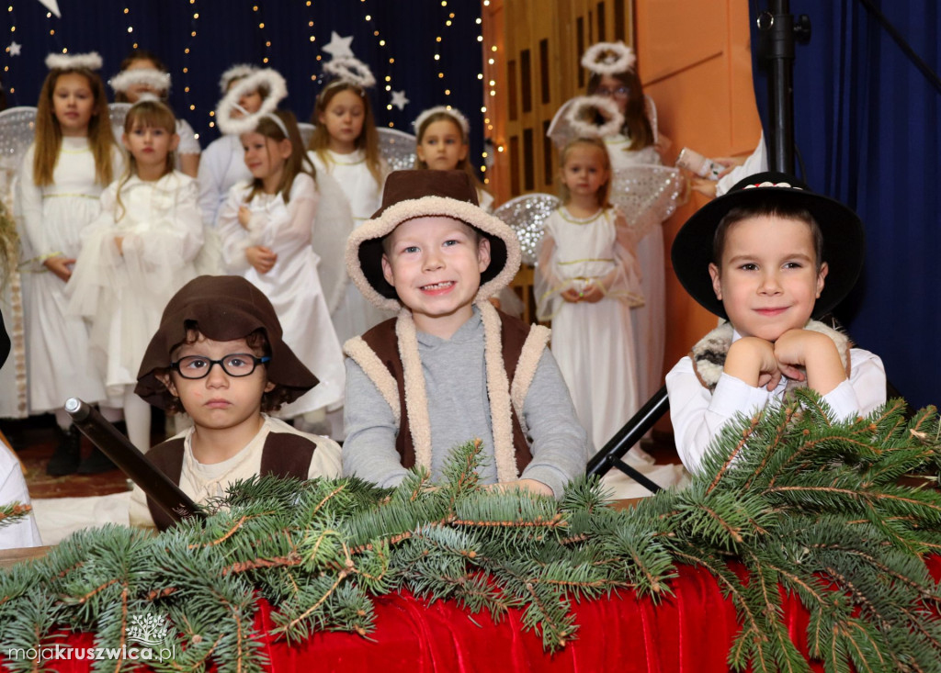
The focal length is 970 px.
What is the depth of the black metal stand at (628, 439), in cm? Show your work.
Opposite edges: (661, 386), (661, 490)
Actual span ≈ 23.9 cm
Span in pixels = 490 − 386 = 104 px
Depth = focal length × actual span / span in pixels = 970 × 23.9 / 104 = 222.9 cm
